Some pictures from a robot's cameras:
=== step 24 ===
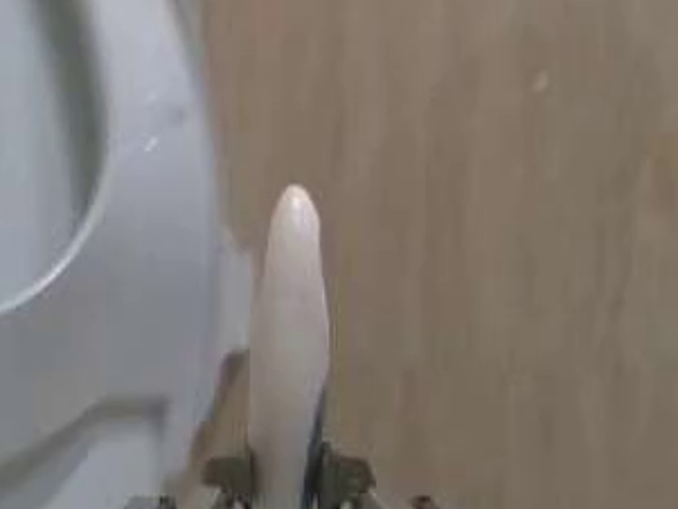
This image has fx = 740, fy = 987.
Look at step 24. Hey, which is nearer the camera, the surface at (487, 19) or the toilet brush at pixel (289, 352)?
The toilet brush at pixel (289, 352).
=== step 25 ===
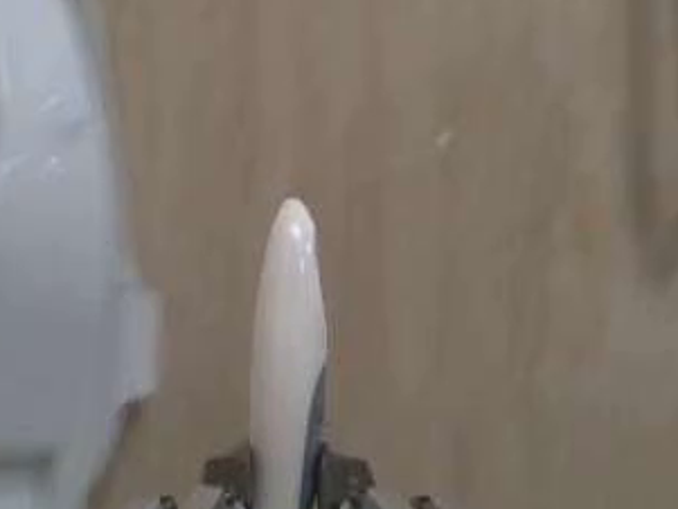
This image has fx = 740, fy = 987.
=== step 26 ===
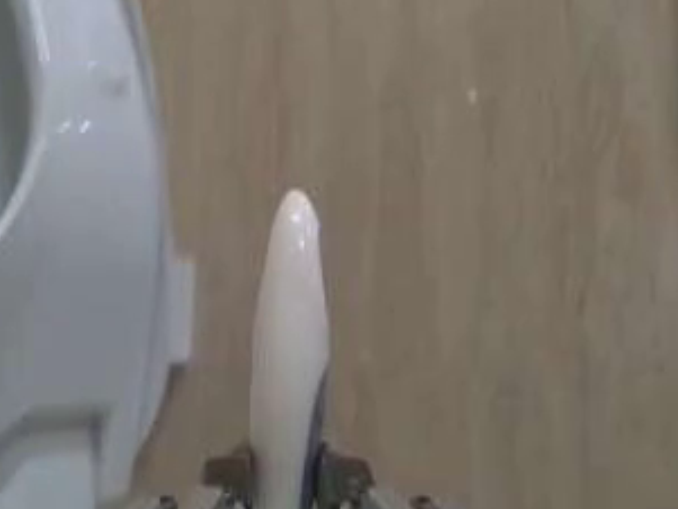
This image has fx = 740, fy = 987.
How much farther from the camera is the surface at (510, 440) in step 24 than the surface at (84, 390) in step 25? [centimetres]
28.4 centimetres.
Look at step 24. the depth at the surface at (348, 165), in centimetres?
81.8 centimetres.
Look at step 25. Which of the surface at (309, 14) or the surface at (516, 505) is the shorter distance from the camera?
The surface at (516, 505).
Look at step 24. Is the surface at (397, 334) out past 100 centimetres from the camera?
Nope.
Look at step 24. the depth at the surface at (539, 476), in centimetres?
68.3 centimetres.
